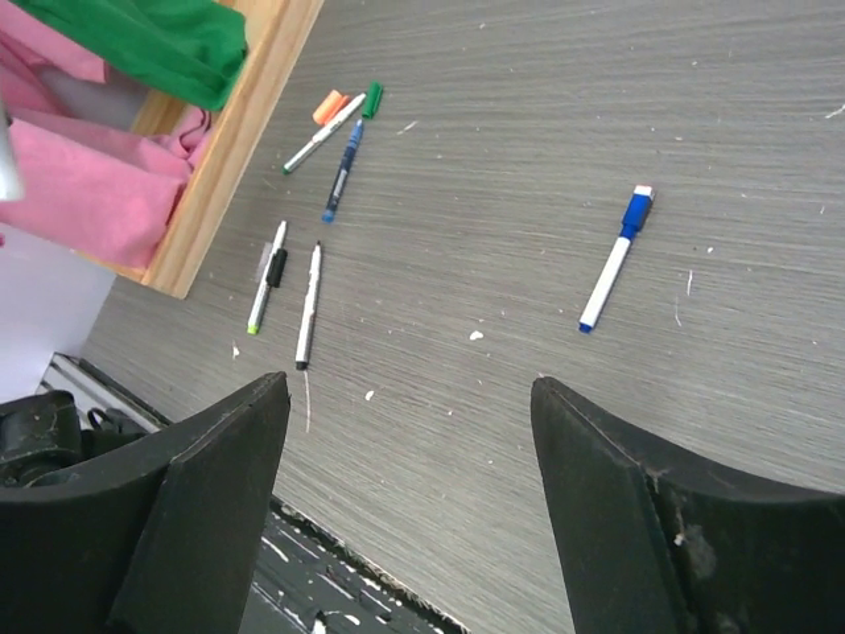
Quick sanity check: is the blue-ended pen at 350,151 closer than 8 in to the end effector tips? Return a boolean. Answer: False
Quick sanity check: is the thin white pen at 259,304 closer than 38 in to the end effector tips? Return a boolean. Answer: True
